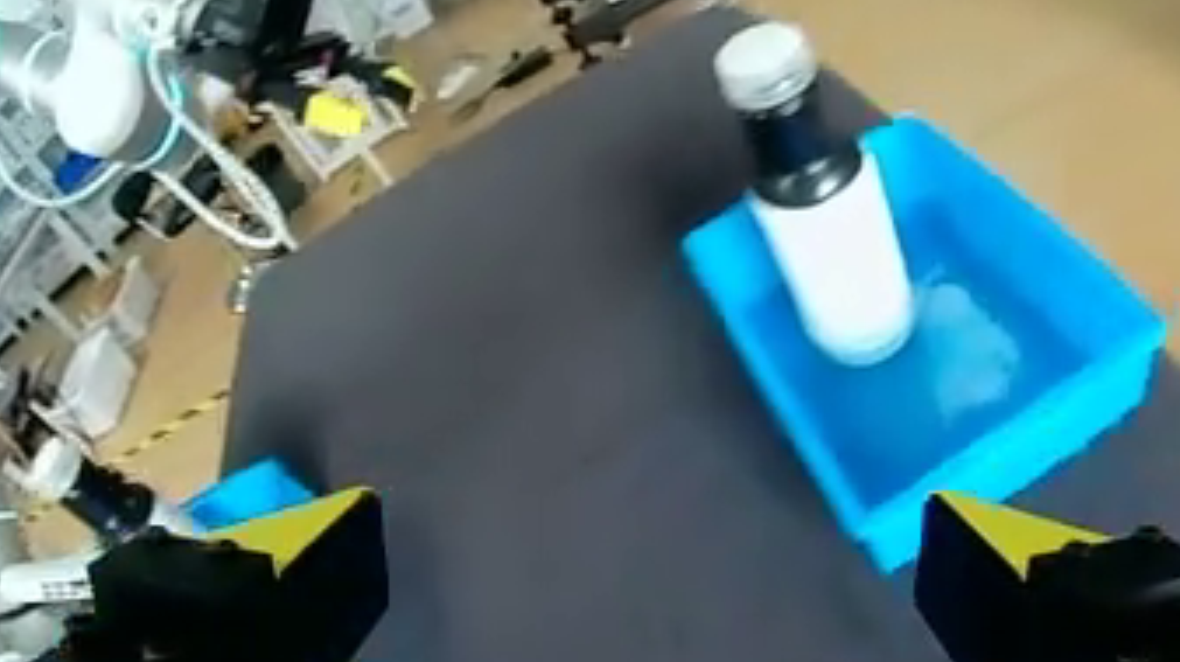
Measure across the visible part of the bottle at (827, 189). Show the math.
True size ≈ 6.4 cm
Opposite edges: (757, 221), (878, 167)
Size in pixels = √((878 − 757)² + (221 − 167)²) = 133 px
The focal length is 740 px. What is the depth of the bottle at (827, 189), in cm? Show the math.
Distance = focal length × true size ÷ size in pixels = 740 × 6.4 ÷ 133 = 35.6 cm
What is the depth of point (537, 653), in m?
0.363
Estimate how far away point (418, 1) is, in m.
3.873
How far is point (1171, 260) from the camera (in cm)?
116.7
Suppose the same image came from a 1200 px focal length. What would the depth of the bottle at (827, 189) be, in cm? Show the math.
Distance = focal length × true size ÷ size in pixels = 1200 × 6.4 ÷ 133 = 57.7 cm
